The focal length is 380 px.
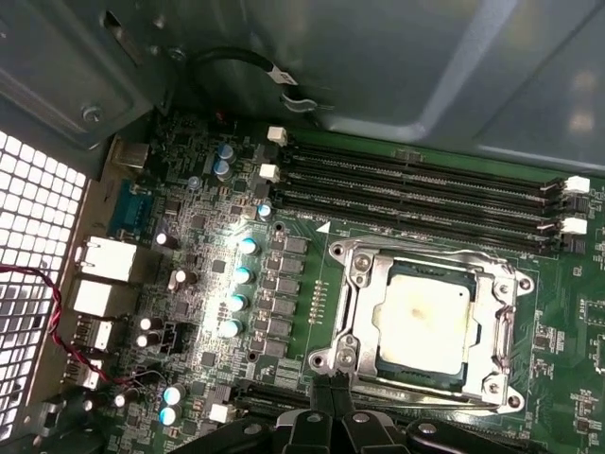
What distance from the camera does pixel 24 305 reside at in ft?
0.474

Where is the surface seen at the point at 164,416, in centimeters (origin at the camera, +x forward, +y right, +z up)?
(17.5, -6.4, -8.7)

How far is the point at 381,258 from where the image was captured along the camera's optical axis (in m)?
0.185

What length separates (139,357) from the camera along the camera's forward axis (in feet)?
0.617

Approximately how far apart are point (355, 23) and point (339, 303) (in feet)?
0.397

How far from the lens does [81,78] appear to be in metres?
0.125

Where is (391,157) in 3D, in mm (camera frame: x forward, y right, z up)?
(197, 48, 39)

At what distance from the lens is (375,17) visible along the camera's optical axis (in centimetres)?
12.7

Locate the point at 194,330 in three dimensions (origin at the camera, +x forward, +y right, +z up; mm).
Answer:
(189, -54, -50)

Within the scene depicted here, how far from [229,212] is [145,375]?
9.0 centimetres

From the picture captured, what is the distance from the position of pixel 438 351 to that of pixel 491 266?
50 millimetres

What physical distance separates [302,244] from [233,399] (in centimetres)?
7.9

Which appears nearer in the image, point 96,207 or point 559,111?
point 559,111

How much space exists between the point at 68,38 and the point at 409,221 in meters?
0.158

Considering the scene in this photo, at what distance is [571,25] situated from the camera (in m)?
0.110

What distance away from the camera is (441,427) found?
0.100 meters

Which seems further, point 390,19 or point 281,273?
point 281,273

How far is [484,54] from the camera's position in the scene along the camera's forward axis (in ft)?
0.421

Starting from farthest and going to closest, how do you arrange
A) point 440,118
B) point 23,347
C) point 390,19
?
1. point 440,118
2. point 23,347
3. point 390,19

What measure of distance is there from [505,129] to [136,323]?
20.2 centimetres

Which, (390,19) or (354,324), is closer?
(390,19)

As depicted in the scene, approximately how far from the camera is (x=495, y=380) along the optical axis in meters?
0.173

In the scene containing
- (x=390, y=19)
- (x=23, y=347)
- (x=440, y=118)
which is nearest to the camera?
(x=390, y=19)
